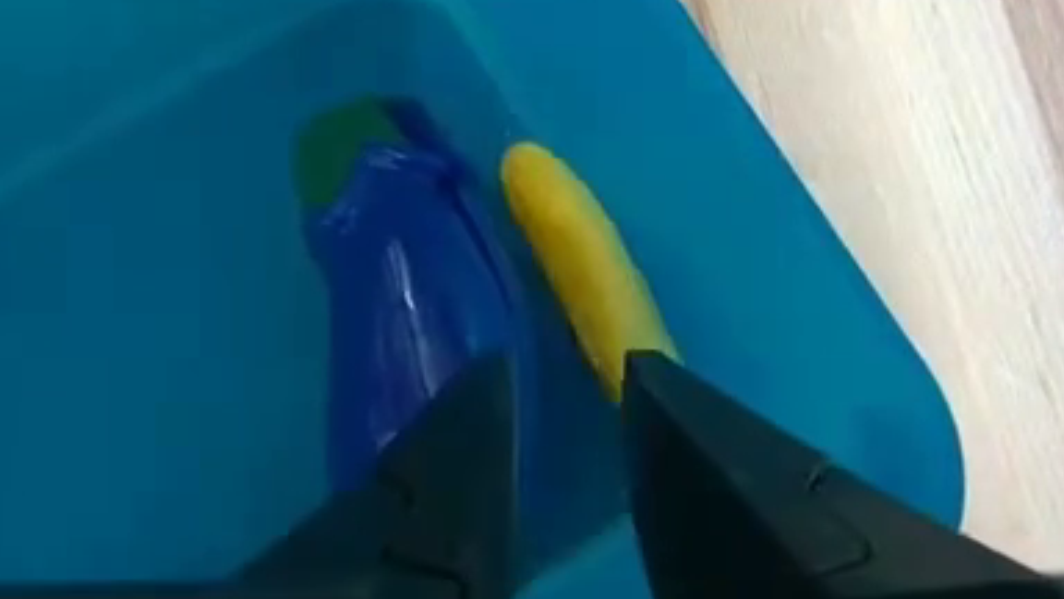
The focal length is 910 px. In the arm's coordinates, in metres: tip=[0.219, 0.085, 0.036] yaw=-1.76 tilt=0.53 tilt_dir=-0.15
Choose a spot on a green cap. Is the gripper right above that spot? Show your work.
Green cap: at (347, 148)
Going straight down, the gripper lands at: (573, 386)
Gap right in the picture ≈ -0.038 m
Gap up in the picture ≈ 0.042 m
Picture right, in the arm's axes = (cos(yaw), sin(yaw)) = (cos(-1.76), sin(-1.76)) = (-0.188, -0.982)
Picture up, in the arm's axes = (-sin(yaw), cos(yaw)) = (0.982, -0.188)
Move = gap right * picture right + gap up * picture up = -0.038 * (-0.188, -0.982) + 0.042 * (0.982, -0.188) = (0.048, 0.029) m
New position = tip + move = (0.219, 0.085) + (0.048, 0.029) = (0.267, 0.114) m
Length of the move = sqrt(0.048^2 + 0.029^2) = 0.056 m
Lined up (within 0.02 m)? 0.056 >= 0.02, so no
